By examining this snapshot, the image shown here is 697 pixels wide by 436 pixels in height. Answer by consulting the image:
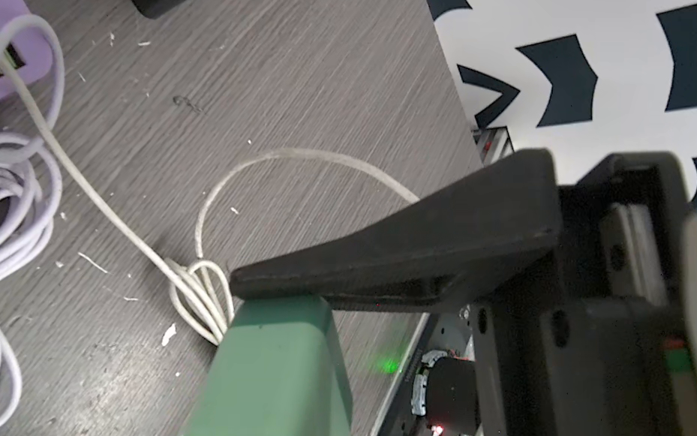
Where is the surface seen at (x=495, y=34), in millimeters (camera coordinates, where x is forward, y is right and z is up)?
(570, 150, 174)

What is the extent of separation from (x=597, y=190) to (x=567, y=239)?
0.01m

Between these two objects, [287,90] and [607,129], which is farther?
[607,129]

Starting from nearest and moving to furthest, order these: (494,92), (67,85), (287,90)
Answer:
(67,85) → (287,90) → (494,92)

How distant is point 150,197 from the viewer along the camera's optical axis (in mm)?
261

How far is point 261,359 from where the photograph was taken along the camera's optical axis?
9.5cm

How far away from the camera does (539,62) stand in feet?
1.87

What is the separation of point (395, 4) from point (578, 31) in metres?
0.20

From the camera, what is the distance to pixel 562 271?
0.11 metres

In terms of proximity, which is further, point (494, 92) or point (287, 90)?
point (494, 92)

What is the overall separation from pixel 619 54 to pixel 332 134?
1.053 ft

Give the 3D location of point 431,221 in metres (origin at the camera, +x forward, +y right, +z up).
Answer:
(0.107, 0.017, -0.001)

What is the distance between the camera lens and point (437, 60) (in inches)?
20.13

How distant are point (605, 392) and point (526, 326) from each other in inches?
1.37

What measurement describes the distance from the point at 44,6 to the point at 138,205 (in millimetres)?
91

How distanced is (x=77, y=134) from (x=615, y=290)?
227 millimetres

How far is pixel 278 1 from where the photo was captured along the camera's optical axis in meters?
0.34

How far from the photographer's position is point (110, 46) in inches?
9.80

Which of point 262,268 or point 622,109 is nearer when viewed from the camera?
point 262,268

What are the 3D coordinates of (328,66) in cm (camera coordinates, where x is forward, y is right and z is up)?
(38.1, -1.7, 10.0)

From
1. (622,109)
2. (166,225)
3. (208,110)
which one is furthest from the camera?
(622,109)

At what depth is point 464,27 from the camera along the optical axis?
1.902 feet

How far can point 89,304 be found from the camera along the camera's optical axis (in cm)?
23.1
